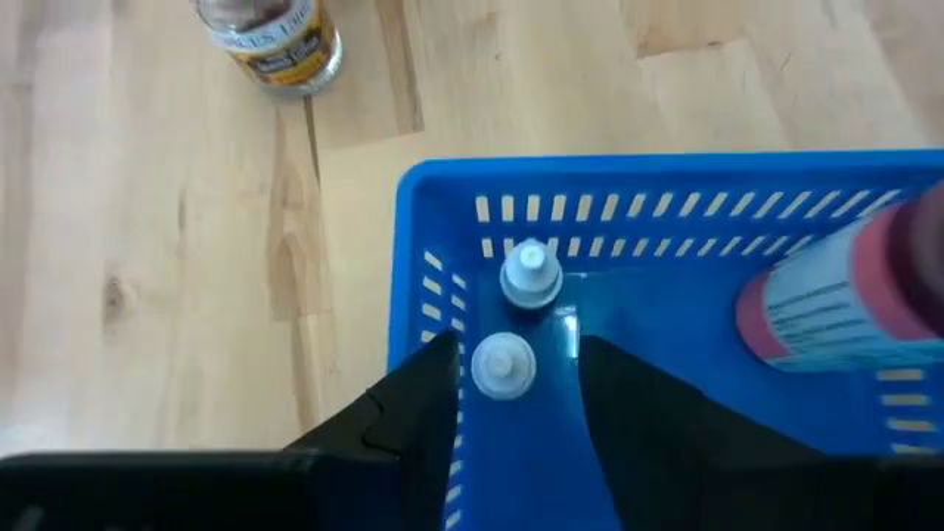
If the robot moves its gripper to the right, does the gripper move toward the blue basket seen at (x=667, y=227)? yes
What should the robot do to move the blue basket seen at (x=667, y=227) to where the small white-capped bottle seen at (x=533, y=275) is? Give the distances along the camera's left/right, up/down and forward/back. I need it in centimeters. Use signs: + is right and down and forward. [-4.1, 1.4, -1.8]
